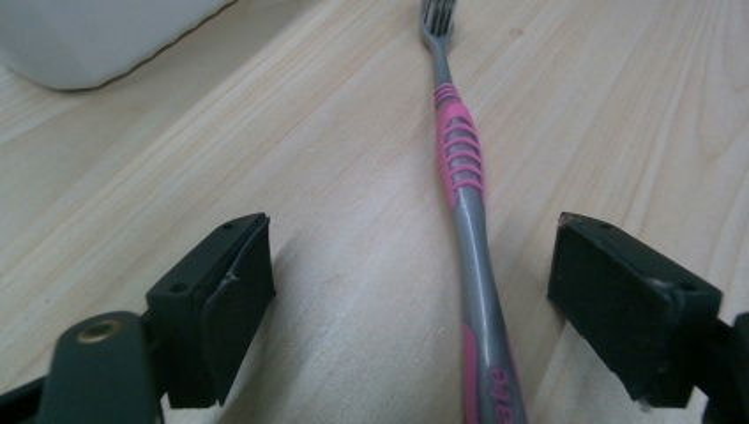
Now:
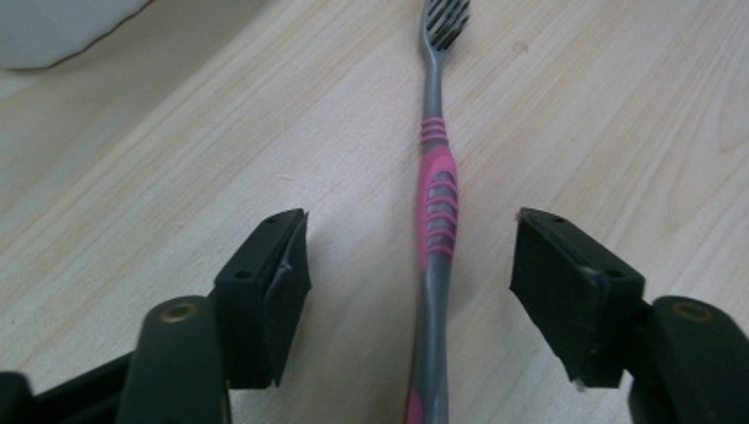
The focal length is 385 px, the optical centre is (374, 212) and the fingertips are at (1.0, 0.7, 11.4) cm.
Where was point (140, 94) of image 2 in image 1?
[176, 100]
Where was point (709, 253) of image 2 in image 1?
out of view
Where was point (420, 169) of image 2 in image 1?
[435, 128]
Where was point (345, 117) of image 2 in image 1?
[361, 100]
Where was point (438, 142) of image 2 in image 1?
[450, 98]
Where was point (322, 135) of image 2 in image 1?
[341, 118]
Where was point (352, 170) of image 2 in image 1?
[367, 147]
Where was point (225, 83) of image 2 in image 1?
[251, 85]
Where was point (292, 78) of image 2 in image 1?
[311, 75]
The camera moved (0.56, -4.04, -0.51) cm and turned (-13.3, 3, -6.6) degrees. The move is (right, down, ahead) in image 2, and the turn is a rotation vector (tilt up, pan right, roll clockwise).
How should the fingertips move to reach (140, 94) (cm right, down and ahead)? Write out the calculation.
Match in image 1: (176, 100)
Lens distortion: small
Corrected for the turn = (176, 100) rotated by (13.3, -3, 6.6) degrees = (147, -39)
Shift in y = -39 − 94 = -133 px
Pixels from centre = -39 − 212 = -251 px
Depth = (focal length × move down − pixels from centre × move ahead) / shift = (385 × (-4.04) − (-251) × (-0.51)) / (-133) = (-1555.4 − 128.01) / (-133) = -1683.41 / (-133) = 12.7 cm
Right of the camera = (x − centre x) × depth / focal length = (140 − 374) × 12.7 / 385 = -7.7 cm
Down from the camera = (y − centre y) × depth / focal length = (94 − 212) × 12.7 / 385 = -3.9 cm
From the fingertips = (right, down, depth) − fingertips = (-7.7, -3.9, 12.7) − (1.0, 0.7, 11.4) = (-8.7, -4.6, 1.3) cm
Would the fingertips close on that exact spot? no
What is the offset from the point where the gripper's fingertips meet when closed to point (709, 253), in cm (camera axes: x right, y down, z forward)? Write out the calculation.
Match in image 1: out of view, so can't triangulate
Estimated depth ≈ 13.2 cm
Right of the camera = (x − centre x) × depth / focal length = (709 − 374) × 13.2 / 385 = 11.5 cm
Down from the camera = (y − centre y) × depth / focal length = (253 − 212) × 13.2 / 385 = 1.4 cm
From the fingertips = (right, down, depth) − fingertips = (11.5, 1.4, 13.2) − (1.0, 0.7, 11.4) = (10.5, 0.7, 1.8) cm
Would the fingertips close on that exact spot? no
